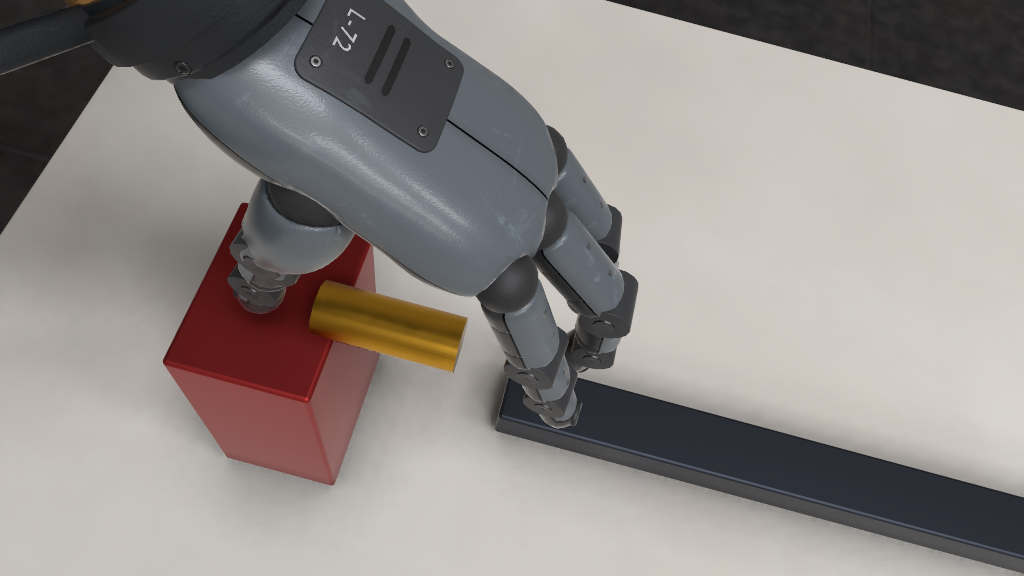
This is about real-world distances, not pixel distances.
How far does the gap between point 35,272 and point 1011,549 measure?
1.841ft

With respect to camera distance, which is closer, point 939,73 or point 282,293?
point 282,293

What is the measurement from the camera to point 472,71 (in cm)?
22.1

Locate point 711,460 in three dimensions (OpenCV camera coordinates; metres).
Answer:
(0.107, 0.093, 0.429)

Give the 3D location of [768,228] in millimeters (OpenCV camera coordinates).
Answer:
(173, -40, 537)

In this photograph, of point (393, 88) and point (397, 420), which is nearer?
point (393, 88)

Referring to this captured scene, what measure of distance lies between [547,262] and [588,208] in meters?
0.030

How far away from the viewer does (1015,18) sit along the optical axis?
190.4 cm

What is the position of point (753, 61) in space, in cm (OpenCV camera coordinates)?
(18.5, -17.3, 61.0)

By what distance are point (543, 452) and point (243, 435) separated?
162mm

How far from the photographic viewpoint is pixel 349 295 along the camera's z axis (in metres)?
0.320

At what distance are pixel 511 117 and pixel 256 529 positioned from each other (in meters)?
0.283

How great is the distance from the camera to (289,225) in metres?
0.209

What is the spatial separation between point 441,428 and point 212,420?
0.128m

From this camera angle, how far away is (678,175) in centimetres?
54.9

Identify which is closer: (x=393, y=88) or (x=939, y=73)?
(x=393, y=88)

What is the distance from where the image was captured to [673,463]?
1.397 feet

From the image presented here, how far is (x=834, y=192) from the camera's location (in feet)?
1.834

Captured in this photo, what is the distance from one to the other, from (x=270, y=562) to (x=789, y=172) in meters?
0.418

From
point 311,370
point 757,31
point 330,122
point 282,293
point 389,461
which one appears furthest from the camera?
point 757,31

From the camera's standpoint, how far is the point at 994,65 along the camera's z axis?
1816 millimetres

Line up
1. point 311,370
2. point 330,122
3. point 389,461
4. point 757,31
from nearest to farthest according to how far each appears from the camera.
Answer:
1. point 330,122
2. point 311,370
3. point 389,461
4. point 757,31

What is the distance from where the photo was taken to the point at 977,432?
1.586 ft
